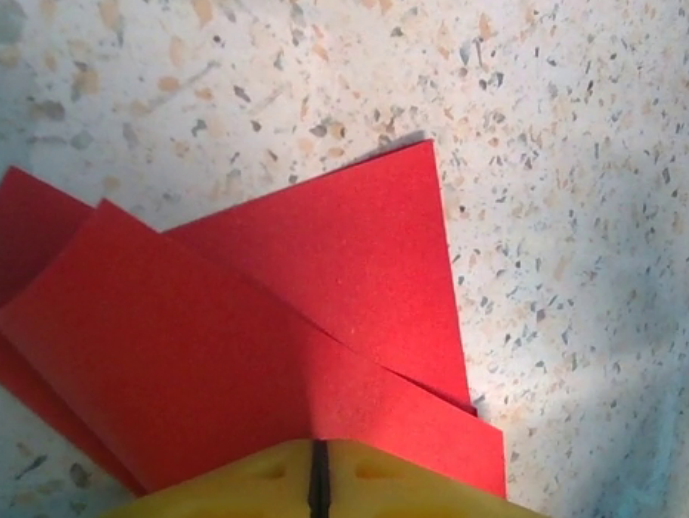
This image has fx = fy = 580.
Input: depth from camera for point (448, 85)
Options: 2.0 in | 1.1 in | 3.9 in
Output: 3.9 in
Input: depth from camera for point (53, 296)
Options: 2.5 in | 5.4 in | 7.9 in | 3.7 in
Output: 2.5 in
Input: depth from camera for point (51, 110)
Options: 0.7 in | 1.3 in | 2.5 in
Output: 2.5 in
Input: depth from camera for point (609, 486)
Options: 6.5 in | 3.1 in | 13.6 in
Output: 6.5 in
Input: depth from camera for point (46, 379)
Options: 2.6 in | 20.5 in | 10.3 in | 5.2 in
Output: 2.6 in
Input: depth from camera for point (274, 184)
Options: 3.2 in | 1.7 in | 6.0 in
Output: 3.2 in
